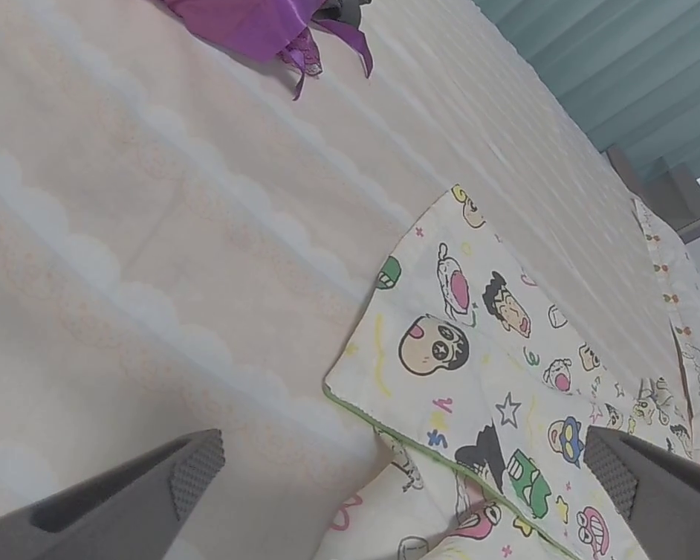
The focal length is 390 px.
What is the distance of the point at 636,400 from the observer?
39.7cm

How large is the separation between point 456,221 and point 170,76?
22.3 cm

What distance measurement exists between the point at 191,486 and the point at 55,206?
122mm

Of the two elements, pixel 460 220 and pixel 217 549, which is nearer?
pixel 217 549

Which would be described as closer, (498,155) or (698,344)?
(498,155)

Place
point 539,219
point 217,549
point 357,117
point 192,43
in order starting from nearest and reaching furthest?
point 217,549 → point 192,43 → point 357,117 → point 539,219

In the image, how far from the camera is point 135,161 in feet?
0.541

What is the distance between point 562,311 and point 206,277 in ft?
1.137

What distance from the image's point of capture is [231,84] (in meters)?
0.219

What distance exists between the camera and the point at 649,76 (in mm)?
1045

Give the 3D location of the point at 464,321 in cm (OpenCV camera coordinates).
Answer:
(7.9, 3.0, 25.9)

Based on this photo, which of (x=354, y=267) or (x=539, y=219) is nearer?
(x=354, y=267)

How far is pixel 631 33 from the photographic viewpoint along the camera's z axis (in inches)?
37.87

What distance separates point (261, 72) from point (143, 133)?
104mm

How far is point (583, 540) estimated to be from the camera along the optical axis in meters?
0.234

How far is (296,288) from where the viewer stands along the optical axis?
7.65 inches

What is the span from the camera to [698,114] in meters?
1.065

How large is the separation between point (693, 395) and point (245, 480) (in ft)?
2.839

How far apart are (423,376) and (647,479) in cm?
14.4

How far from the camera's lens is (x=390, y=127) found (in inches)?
12.12

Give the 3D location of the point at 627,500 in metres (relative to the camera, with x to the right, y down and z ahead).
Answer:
(0.059, 0.050, 0.065)

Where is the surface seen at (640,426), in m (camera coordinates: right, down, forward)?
(0.337, 0.183, 0.366)

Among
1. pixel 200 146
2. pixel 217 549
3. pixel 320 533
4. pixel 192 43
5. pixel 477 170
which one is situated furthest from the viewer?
pixel 477 170
